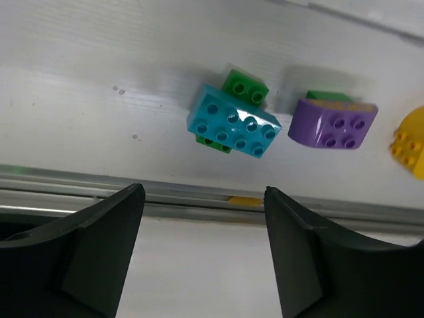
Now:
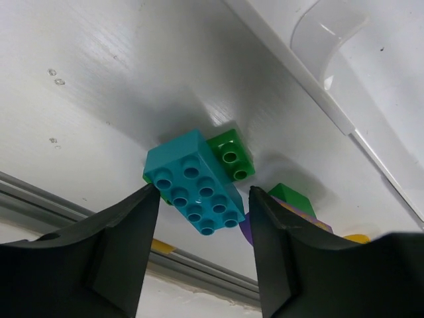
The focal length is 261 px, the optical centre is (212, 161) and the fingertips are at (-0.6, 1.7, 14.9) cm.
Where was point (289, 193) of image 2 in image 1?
[320, 95]
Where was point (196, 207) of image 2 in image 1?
[239, 136]
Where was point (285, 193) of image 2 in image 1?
[317, 96]
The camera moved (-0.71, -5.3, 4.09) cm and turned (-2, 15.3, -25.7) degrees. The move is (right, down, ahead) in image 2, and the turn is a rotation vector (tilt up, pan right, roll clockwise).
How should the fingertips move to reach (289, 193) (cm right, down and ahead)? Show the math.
Same point in image 1: (320, 95)
Lens distortion: small
With the camera's turn undone = (320, 95) rotated by (2, -15.3, 25.7) degrees = (265, 126)
Parallax in y = 126 - 193 = -67 px
Pixels from centre = 126 - 161 = -35 px
Depth = (focal length * move down - pixels from centre * move ahead) / parallax = (261 * (-5.3) - (-35) * 4.09) / (-67) = (-1383.3 - (-143.15)) / (-67) = -1240.15 / (-67) = 18.5 cm
Right of the camera = (x - centre x) * depth / focal length = (289 - 212) * 18.5 / 261 = 5.5 cm
Down from the camera = (y - centre y) * depth / focal length = (193 - 161) * 18.5 / 261 = 2.3 cm
Offset = (right, down, depth) - fingertips = (5.5, 2.3, 18.5) - (-0.6, 1.7, 14.9) = (6.1, 0.6, 3.6) cm
Between the fingers? no
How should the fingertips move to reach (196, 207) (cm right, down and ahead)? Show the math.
Same point in image 1: (239, 136)
Lens distortion: small
With the camera's turn undone = (239, 136) rotated by (2, -15.3, 25.7) degrees = (181, 126)
Parallax in y = 126 - 207 = -81 px
Pixels from centre = 126 - 161 = -35 px
Depth = (focal length * move down - pixels from centre * move ahead) / parallax = (261 * (-5.3) - (-35) * 4.09) / (-81) = (-1383.3 - (-143.15)) / (-81) = -1240.15 / (-81) = 15.3 cm
Right of the camera = (x - centre x) * depth / focal length = (196 - 212) * 15.3 / 261 = -0.9 cm
Down from the camera = (y - centre y) * depth / focal length = (207 - 161) * 15.3 / 261 = 2.7 cm
Offset = (right, down, depth) - fingertips = (-0.9, 2.7, 15.3) - (-0.6, 1.7, 14.9) = (-0.3, 1.0, 0.4) cm
Between the fingers? yes
